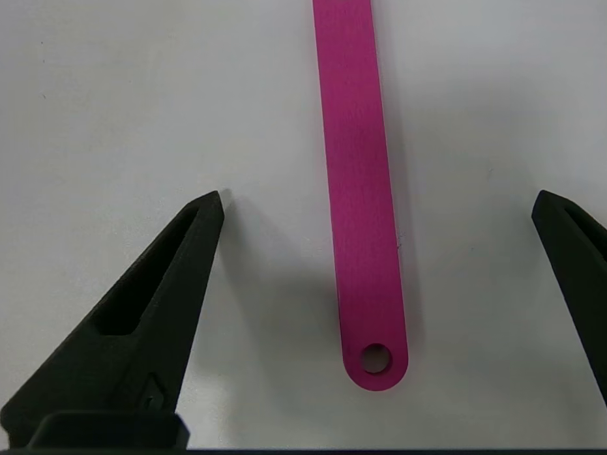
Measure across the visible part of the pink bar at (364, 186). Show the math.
Real size ≈ 1.8 cm
Endpoints: (328, 189), (390, 184)
Apparent size = sqrt((390 - 328)^2 + (189 - 184)^2) = 62 px
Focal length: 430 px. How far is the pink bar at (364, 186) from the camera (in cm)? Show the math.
Depth = focal length * real size / apparent size = 430 * 1.8 / 62 = 12.5 cm
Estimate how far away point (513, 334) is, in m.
0.126
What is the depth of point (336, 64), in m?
0.128
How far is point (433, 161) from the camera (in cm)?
13.3
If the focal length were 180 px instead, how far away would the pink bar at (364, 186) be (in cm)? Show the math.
Depth = focal length * real size / apparent size = 180 * 1.8 / 62 = 5.2 cm
